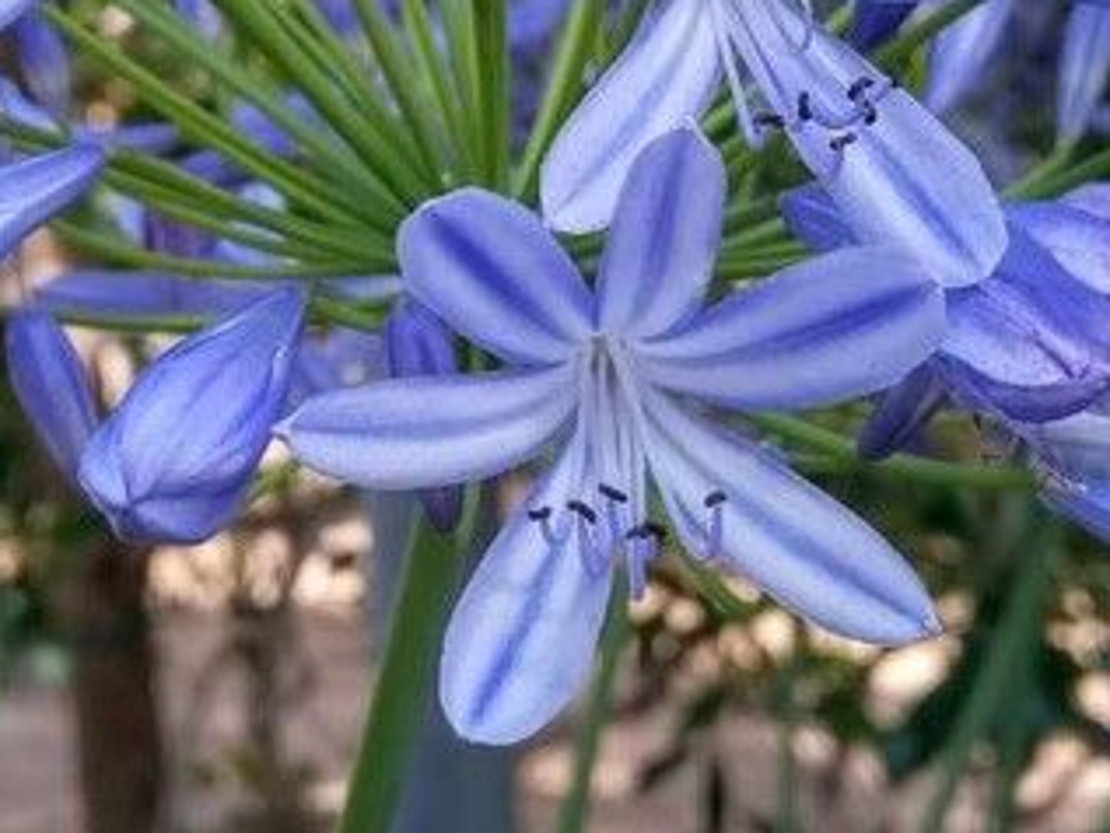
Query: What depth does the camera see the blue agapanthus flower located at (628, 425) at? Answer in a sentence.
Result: In this image, the depth of the blue agapanthus flower located at (628, 425) is roughly 31.3 cm.
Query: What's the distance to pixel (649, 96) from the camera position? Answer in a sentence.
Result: Measured from the camera, pixel (649, 96) is 30.0 cm away.
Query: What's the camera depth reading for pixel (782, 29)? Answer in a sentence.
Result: Seen from the camera, pixel (782, 29) lies at a depth of 31.2 cm.
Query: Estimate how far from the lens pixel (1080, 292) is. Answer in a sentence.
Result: The scene depth at pixel (1080, 292) is 29.9 cm.
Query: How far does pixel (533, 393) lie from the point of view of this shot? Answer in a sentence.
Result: The range from the camera to pixel (533, 393) is 30.4 cm.
